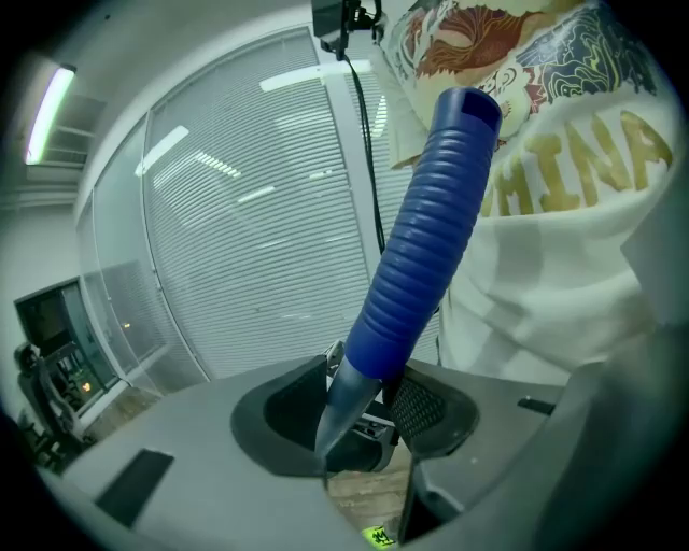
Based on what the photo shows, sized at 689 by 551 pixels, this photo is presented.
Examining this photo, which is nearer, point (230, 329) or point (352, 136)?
point (352, 136)

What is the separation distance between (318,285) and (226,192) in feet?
2.047

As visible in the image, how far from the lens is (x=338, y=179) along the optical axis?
0.624 metres

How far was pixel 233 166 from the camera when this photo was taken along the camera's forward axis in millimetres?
573

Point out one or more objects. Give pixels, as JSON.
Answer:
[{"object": "ribbed blue grip", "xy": [425, 236]}]

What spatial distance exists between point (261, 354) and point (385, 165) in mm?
1160

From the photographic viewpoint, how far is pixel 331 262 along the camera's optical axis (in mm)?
708

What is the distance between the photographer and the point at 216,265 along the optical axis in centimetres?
67.8

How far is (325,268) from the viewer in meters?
0.713

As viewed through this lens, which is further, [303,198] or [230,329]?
[230,329]

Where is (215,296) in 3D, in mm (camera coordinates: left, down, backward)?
(702, 107, -717)

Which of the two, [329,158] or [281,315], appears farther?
[281,315]

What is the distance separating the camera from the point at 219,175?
577mm

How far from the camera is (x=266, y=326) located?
0.768 metres

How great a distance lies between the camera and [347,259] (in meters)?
0.709

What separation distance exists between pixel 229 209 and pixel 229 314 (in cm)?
53.8

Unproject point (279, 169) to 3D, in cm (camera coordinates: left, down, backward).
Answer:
(30.0, -46.3, -59.8)

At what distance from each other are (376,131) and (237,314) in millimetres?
1114
